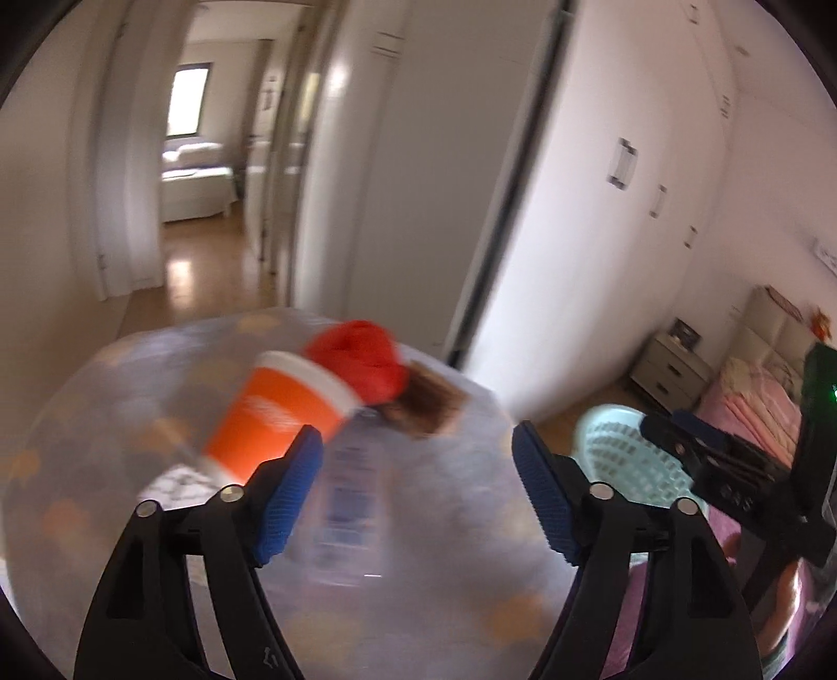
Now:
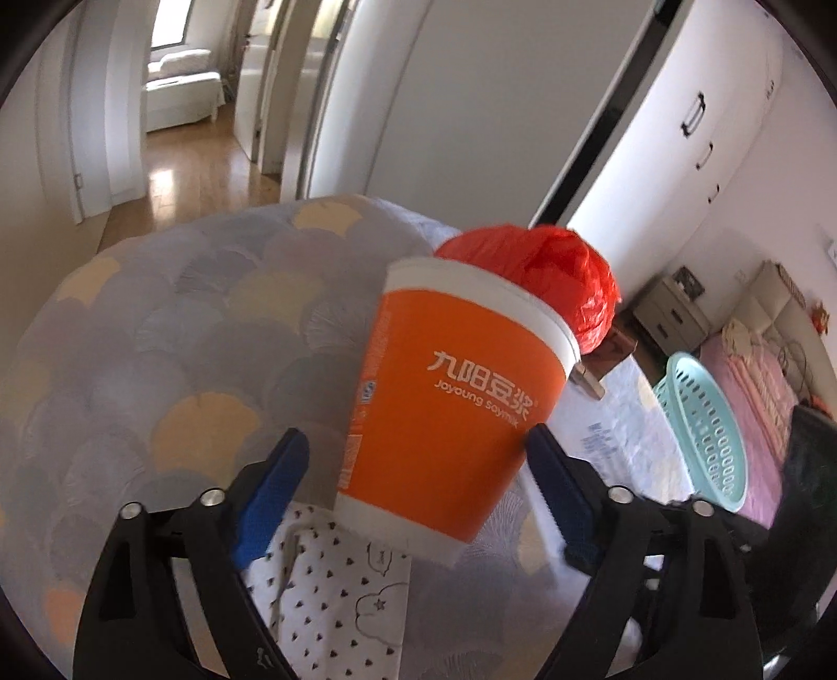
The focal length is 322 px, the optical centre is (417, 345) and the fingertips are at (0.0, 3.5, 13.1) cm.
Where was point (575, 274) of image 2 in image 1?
[355, 354]
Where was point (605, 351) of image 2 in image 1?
[435, 405]
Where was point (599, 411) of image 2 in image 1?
[437, 456]
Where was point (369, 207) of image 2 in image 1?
[287, 315]
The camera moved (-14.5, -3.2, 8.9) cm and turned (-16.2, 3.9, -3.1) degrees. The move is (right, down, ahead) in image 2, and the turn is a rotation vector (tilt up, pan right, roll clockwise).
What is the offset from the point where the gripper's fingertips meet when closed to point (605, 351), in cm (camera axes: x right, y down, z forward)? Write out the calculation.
In image 1: (435, 405)
Lens distortion: too large to triangulate
Depth: about 21.1 cm
Right of the camera: about 14.0 cm
Down from the camera: about 0.4 cm
From the fingertips = (right, down, depth) - fingertips = (14.0, 0.4, 21.1) - (0.0, 3.5, 13.1) = (14.0, -3.1, 8.0) cm
If I closed now, would that point be between the fingertips? no
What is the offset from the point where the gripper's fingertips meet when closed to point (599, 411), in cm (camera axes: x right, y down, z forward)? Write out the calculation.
In image 1: (437, 456)
Lens distortion: too large to triangulate
Depth: about 21.8 cm
Right of the camera: about 14.1 cm
Down from the camera: about 5.1 cm
From the fingertips = (right, down, depth) - fingertips = (14.1, 5.1, 21.8) - (0.0, 3.5, 13.1) = (14.1, 1.6, 8.7) cm
If I closed now, would that point be between the fingertips? no
